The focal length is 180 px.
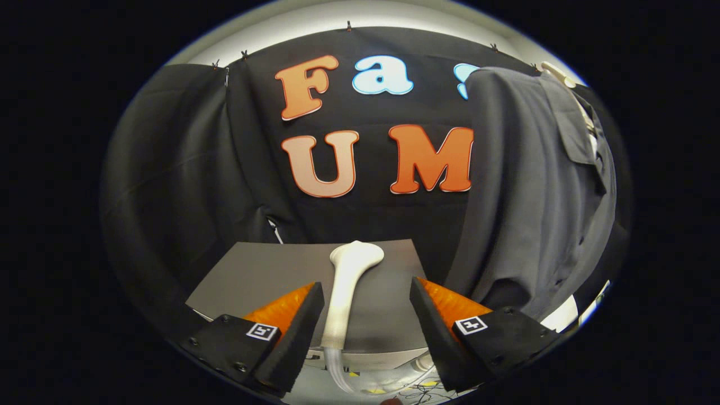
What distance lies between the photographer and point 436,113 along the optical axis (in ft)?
2.163

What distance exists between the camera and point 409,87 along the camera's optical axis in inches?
24.28

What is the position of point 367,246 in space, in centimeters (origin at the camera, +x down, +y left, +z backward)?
(9.8, -0.6, -42.4)

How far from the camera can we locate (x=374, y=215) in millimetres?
927

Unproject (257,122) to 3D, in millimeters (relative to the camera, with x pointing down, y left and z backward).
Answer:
(-527, 558, -743)

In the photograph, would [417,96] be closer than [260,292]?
No

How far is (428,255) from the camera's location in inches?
39.03

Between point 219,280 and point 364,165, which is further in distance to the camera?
point 364,165

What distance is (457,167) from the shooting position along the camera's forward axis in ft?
2.485

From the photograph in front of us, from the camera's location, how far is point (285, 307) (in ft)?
0.311

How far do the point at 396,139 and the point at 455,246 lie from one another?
73.4cm

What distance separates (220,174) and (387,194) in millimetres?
855

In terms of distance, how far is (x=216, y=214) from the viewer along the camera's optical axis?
68.7 centimetres

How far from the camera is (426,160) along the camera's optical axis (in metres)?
0.765

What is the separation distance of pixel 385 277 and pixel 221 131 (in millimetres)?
1048

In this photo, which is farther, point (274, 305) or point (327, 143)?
point (327, 143)

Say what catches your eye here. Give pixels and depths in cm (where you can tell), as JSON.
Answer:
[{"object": "pale hanger", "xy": [557, 73]}, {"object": "grey bench", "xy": [253, 270], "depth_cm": 36.2}, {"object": "clear hose", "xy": [336, 368]}, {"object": "grey shirt", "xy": [529, 185]}, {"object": "white garment steamer", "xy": [350, 281], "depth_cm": 31.6}]

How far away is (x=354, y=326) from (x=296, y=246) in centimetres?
29.5
